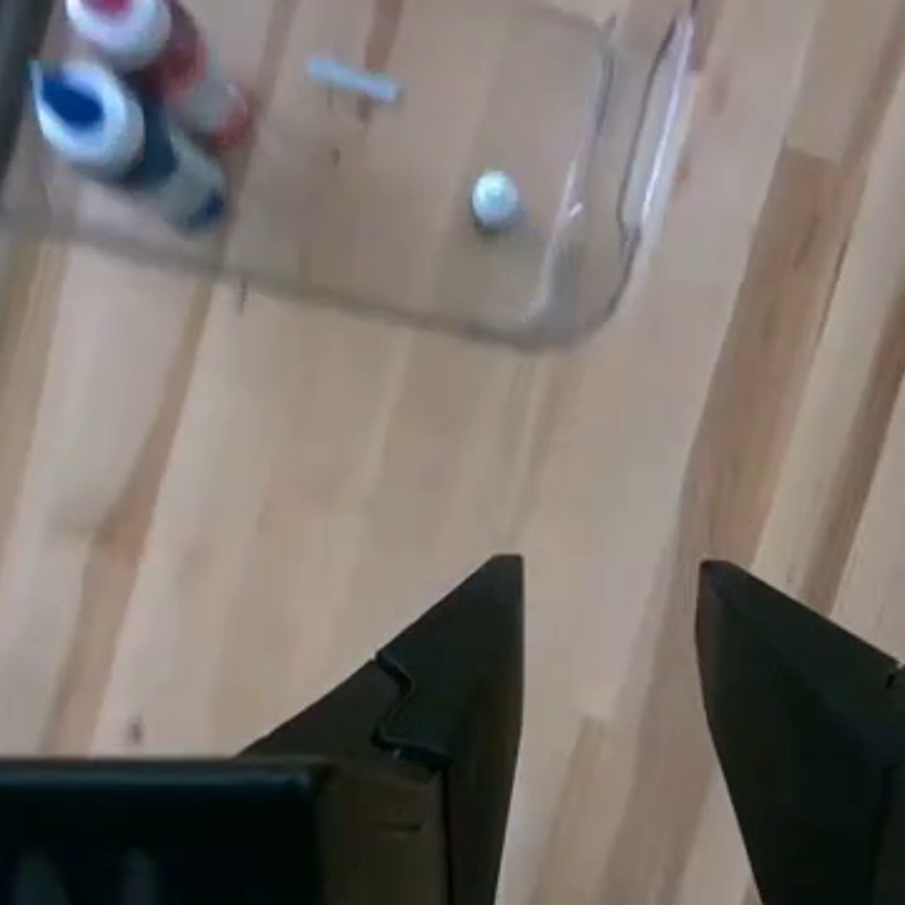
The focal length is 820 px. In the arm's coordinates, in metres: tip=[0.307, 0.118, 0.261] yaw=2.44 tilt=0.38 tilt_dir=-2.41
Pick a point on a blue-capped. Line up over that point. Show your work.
Blue-capped: at (81, 106)
Spot straight below the gripper: (543, 518)
Error right in the image ≈ -0.146 m
Error up in the image ≈ 0.131 m
Image right, in the arm's axes = (cos(yaw), sin(yaw)) = (cos(2.44), sin(2.44)) = (-0.764, 0.645)
Image up, in the arm's axes = (-sin(yaw), cos(yaw)) = (-0.645, -0.764)
Move = error right × image right + error up × image up = -0.146 × (-0.764, 0.645) + 0.131 × (-0.645, -0.764) = (0.027, -0.194) m
Goal = tip + move = (0.307, 0.118) + (0.027, -0.194) = (0.334, -0.076) m
Distance to move = √(0.027² + (-0.194)²) = 0.196 m
Lined up before the move (within 0.02 m)? 0.196 ≥ 0.02, so no
